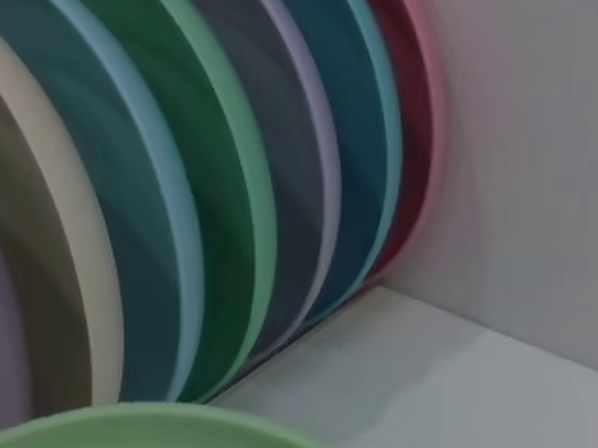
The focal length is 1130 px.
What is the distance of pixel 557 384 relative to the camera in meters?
0.468

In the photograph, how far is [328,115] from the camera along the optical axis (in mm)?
401

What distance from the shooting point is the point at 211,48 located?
1.220ft

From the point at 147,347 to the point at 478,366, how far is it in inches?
6.72

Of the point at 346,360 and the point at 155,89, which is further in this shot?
the point at 346,360

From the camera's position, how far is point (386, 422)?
451 mm

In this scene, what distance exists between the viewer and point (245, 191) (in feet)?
1.209

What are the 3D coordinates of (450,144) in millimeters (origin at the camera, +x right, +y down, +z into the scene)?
(63, -33, 474)

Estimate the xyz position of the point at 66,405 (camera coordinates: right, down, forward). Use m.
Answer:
(-0.070, 0.055, 0.343)

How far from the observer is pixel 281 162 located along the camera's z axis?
403mm

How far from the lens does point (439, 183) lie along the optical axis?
1.579ft

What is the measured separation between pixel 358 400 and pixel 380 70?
13.7 centimetres

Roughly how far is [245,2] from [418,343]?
176 millimetres

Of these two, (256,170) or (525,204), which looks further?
(525,204)

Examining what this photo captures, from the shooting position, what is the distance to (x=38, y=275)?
33.4cm

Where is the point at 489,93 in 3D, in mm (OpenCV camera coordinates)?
(75, -51, 452)

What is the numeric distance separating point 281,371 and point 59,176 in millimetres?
186

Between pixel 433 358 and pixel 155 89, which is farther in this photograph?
pixel 433 358

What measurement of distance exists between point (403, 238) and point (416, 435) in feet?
0.268

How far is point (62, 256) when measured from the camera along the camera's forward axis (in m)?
0.324

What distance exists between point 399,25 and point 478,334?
14.8 centimetres
